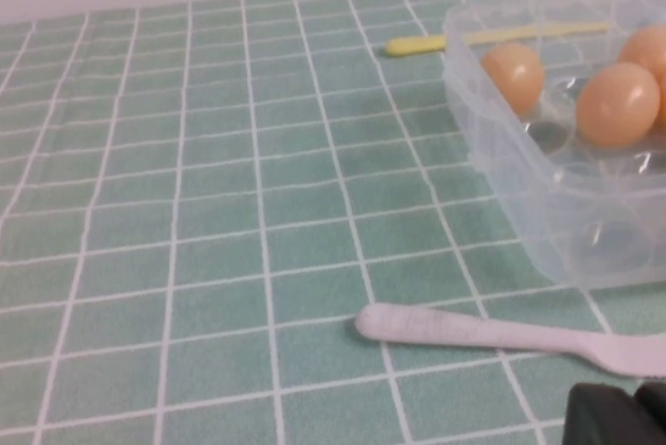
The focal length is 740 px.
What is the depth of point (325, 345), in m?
0.363
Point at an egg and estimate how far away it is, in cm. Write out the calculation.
Position in the image: (619, 103)
Edges: (617, 62), (617, 145)
Size in the image = 145 - 62 = 83 px
True size: about 4.7 cm
Distance = focal length * true size / size in the image = 740 * 4.7 / 83 = 41.9 cm
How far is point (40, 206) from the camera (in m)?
0.486
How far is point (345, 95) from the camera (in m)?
0.575
